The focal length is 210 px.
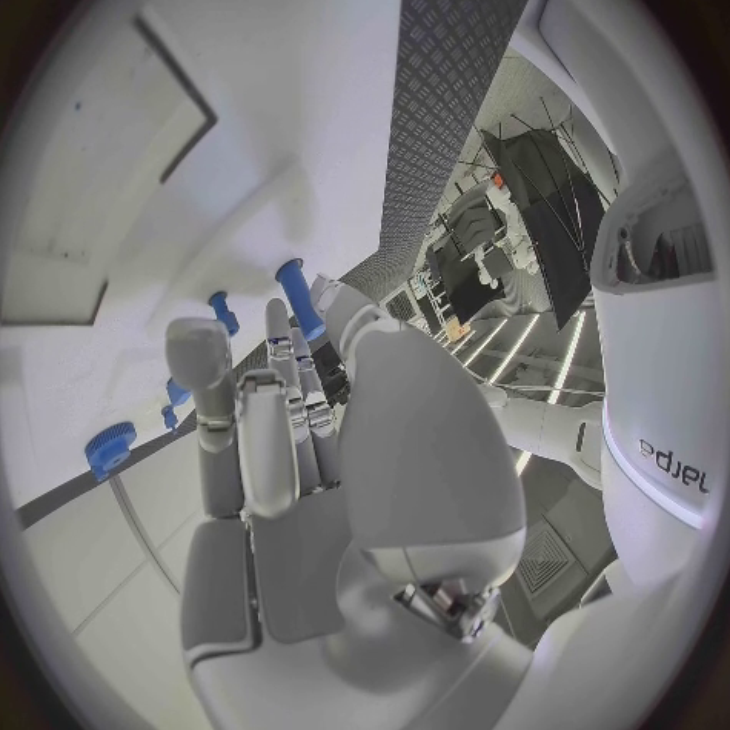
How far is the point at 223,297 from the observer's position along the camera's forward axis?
0.100 meters

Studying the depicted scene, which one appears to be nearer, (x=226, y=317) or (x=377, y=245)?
(x=226, y=317)

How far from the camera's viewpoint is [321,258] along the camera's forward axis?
0.504 ft

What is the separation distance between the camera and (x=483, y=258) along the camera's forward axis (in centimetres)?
206.4

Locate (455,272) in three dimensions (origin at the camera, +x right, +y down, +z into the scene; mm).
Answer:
(1194, -966, 2470)

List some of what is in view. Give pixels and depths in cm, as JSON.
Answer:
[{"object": "blue peg", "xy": [298, 298], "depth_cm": 12.2}]

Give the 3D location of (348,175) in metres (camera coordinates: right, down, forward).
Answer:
(-0.009, -0.081, 0.093)

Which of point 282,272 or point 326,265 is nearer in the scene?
point 282,272

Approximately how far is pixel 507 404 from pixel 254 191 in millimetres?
499

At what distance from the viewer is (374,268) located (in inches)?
11.21

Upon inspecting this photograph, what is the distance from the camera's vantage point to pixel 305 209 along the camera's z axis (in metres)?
0.094

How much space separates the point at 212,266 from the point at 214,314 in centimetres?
4.0

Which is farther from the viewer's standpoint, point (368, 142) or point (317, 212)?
point (317, 212)

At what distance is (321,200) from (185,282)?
0.077m

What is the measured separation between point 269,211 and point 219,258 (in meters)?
0.030

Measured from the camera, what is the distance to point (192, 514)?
637 mm

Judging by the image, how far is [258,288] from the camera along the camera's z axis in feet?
0.412

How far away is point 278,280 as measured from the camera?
0.129 meters
